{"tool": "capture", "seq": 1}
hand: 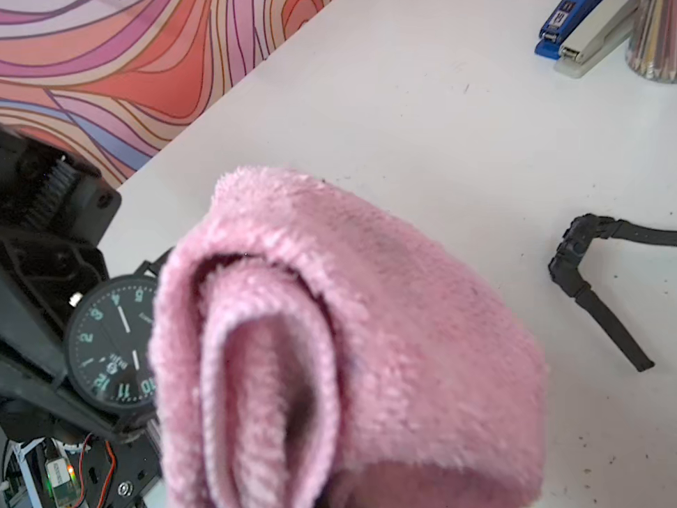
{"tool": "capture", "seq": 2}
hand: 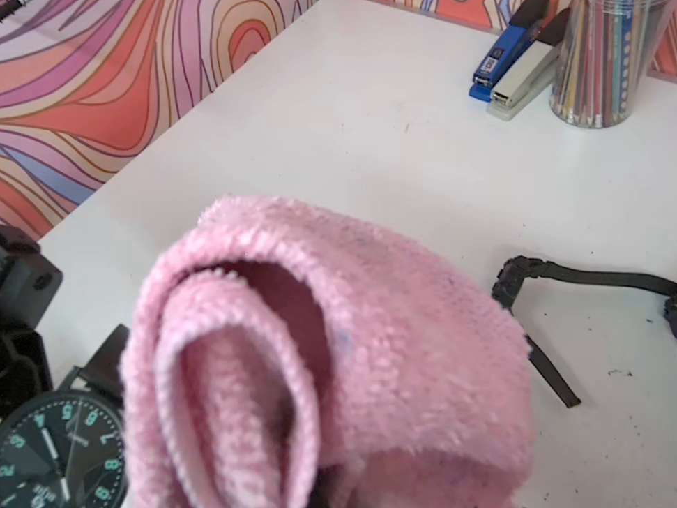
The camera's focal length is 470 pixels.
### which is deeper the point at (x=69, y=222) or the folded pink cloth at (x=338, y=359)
point at (x=69, y=222)

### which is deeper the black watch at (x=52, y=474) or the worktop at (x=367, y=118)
worktop

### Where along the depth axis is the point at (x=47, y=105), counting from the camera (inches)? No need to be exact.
23

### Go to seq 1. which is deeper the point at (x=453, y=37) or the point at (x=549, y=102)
point at (x=453, y=37)

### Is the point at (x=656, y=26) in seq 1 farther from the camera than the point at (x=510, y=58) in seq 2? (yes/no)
no

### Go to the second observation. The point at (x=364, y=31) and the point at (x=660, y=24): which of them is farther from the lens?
point at (x=364, y=31)

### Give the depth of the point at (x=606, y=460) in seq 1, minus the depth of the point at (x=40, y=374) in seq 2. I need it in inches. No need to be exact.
8

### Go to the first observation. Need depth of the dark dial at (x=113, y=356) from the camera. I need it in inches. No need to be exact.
6

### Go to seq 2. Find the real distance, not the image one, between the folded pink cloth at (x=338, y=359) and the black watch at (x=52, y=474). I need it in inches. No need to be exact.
4

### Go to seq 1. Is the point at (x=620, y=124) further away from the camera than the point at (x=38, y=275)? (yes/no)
yes

